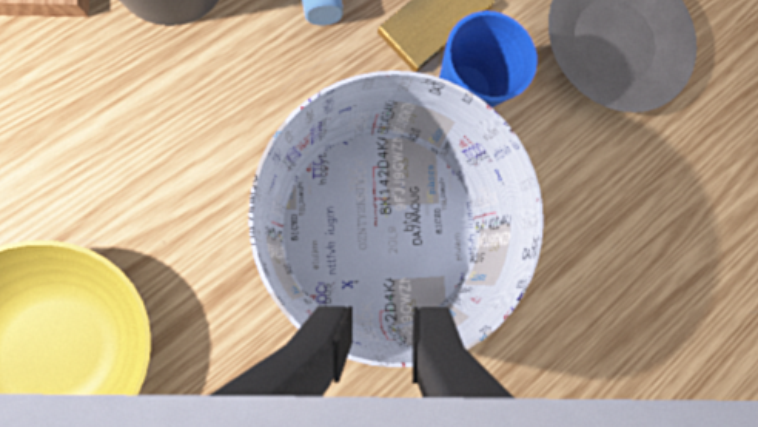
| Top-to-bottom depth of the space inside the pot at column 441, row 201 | 113 mm |
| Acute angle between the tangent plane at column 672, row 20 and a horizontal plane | 26 deg |
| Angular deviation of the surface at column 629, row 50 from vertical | 90 deg |
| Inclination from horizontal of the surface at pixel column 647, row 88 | 27 deg |
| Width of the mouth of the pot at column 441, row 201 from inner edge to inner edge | 170 mm |
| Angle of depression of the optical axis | 81 deg |
